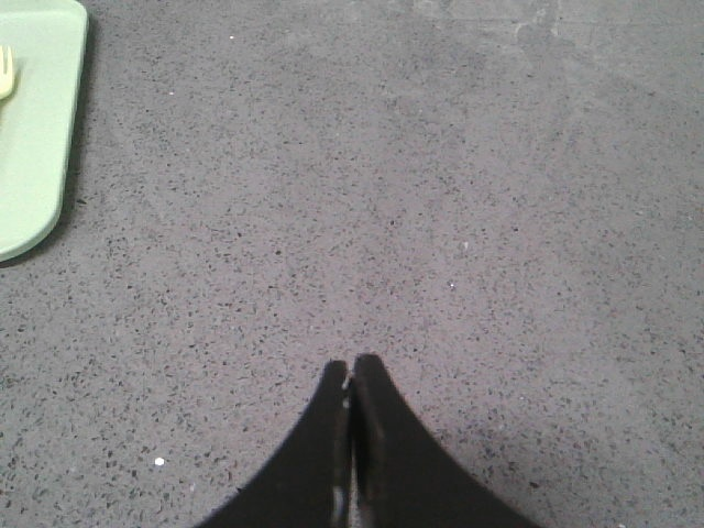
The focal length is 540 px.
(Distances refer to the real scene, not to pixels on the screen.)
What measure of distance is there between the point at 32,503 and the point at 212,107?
268 mm

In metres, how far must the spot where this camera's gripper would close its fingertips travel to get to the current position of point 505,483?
0.165

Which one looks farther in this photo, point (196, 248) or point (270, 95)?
point (270, 95)

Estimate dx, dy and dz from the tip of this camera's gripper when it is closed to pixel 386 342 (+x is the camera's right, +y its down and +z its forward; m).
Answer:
(0.017, 0.016, 0.170)

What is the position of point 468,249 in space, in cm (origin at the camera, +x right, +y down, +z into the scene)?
(7.2, -0.1, 32.8)

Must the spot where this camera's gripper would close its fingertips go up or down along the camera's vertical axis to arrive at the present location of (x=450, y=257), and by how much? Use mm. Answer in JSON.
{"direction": "up", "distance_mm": 28}

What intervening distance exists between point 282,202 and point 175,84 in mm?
143

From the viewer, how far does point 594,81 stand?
440 millimetres

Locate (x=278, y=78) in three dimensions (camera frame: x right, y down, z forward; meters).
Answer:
(-0.054, -0.133, 0.417)

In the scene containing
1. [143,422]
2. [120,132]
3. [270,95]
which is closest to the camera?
[143,422]

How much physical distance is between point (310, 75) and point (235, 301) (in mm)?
210

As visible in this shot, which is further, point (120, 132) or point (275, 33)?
point (275, 33)

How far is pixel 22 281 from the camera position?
11.66 inches

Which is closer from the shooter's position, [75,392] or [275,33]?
[75,392]

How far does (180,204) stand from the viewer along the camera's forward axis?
0.336m

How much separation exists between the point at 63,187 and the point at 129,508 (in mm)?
191

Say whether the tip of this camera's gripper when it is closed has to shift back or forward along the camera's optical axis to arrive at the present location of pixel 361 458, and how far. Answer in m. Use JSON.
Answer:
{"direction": "back", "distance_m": 0.026}

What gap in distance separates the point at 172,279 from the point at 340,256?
0.096 metres

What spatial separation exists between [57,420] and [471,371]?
0.200m

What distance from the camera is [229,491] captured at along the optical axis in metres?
0.239

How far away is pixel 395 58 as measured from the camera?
443mm

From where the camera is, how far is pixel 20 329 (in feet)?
0.915

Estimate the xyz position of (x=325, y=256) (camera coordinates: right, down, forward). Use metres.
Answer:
(-0.014, 0.003, 0.318)

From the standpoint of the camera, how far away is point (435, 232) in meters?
0.334

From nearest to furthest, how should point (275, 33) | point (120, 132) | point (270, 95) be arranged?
1. point (120, 132)
2. point (270, 95)
3. point (275, 33)

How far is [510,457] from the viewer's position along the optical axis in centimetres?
25.5

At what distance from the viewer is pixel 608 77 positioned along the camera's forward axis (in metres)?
0.446
